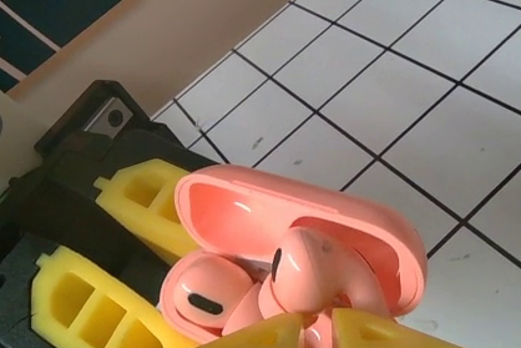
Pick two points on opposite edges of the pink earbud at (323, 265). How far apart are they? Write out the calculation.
Real size ≈ 1.5 cm
Endpoints: (323, 233), (324, 308)
Size in pixels = √((324 − 323)² + (308 − 233)²) = 75 px
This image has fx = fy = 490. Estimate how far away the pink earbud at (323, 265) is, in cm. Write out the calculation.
Distance = focal length × real size / size in pixels = 490 × 1.5 / 75 = 9.8 cm
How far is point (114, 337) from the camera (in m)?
0.113
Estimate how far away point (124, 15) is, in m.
0.630
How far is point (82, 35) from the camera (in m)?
0.616
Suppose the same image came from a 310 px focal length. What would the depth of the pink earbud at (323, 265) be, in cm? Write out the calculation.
Distance = focal length × real size / size in pixels = 310 × 1.5 / 75 = 6.2 cm
